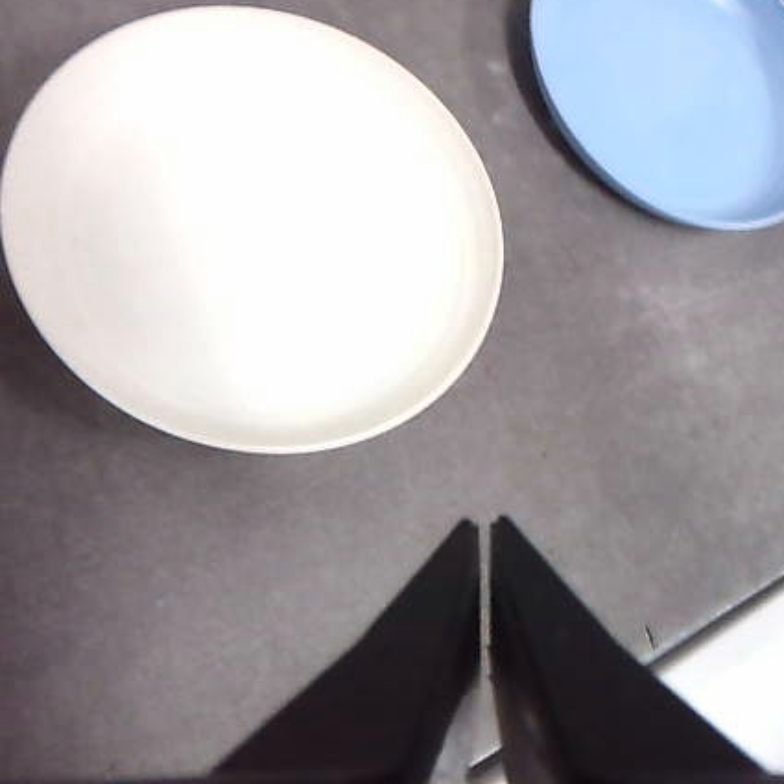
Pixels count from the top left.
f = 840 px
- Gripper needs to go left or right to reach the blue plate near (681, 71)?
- Right
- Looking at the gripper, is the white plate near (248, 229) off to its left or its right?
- Left
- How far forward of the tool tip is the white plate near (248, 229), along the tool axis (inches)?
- Roughly 10.1in
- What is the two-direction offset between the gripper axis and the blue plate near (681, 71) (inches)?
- Right 4.5in, up 1.9in
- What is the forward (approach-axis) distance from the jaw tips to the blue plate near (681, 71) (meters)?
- Roughly 0.420m
